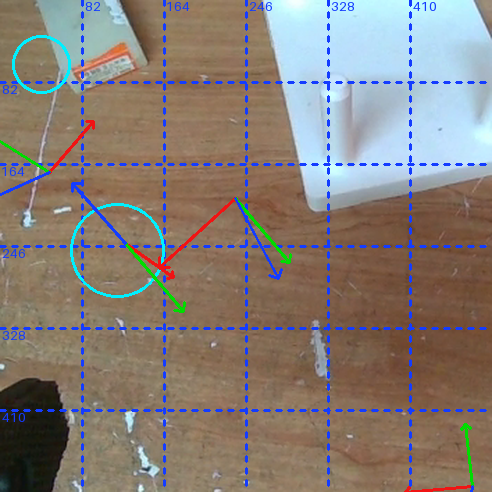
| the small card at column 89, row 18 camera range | 32.5 cm |
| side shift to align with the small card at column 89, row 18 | left 13.9 cm |
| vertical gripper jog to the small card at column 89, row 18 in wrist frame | up 3.3 cm |
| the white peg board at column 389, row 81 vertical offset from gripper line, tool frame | up 0.6 cm |
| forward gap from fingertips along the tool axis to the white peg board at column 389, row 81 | 22.5 cm |
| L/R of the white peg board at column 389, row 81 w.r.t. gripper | right |
